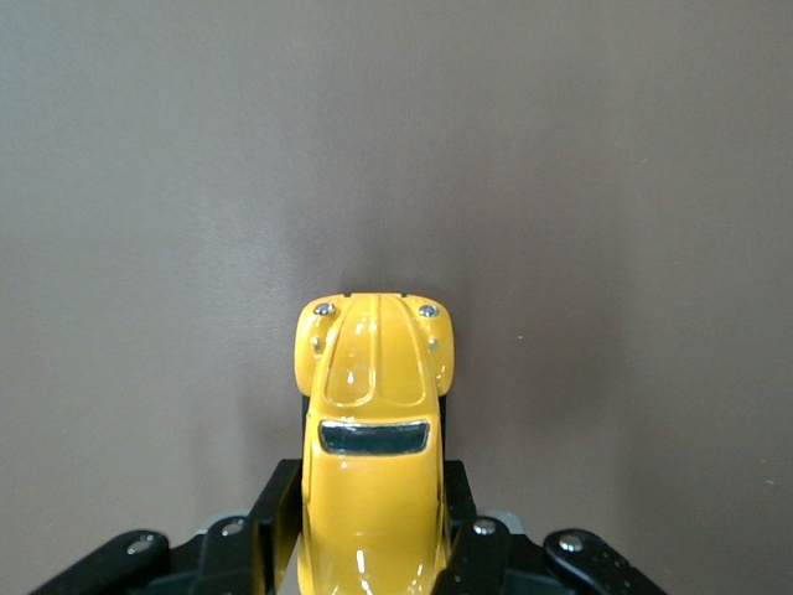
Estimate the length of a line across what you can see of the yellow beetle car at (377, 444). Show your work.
True span: about 3.6 cm
Edge pixels: (304, 444), (441, 444)
Apparent span = 441 - 304 = 137 px
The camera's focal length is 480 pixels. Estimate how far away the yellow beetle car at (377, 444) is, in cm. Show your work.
Distance = focal length * true span / apparent span = 480 * 3.6 / 137 = 12.6 cm
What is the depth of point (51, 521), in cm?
18.4
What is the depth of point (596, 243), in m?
0.194
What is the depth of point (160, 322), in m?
0.184
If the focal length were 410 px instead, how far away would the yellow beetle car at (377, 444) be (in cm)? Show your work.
Distance = focal length * true span / apparent span = 410 * 3.6 / 137 = 10.8 cm
